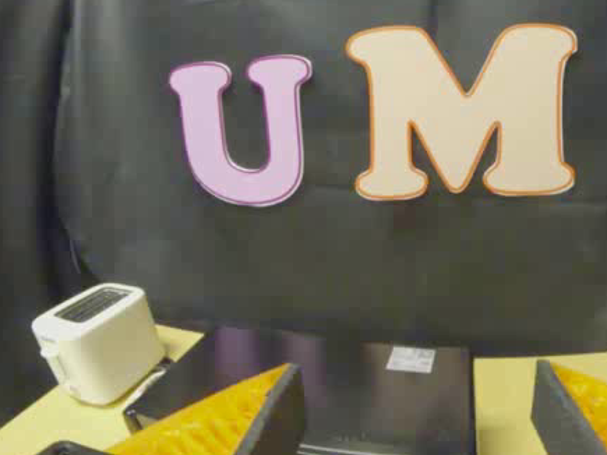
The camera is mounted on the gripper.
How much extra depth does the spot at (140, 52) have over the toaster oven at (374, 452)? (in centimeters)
about 50.8 centimetres
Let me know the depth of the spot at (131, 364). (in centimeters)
about 72.9 centimetres
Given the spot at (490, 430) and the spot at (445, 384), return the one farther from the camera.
the spot at (490, 430)
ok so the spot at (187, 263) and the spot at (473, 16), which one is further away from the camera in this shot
the spot at (187, 263)
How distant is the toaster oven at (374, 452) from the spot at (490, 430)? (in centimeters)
about 31.7 centimetres
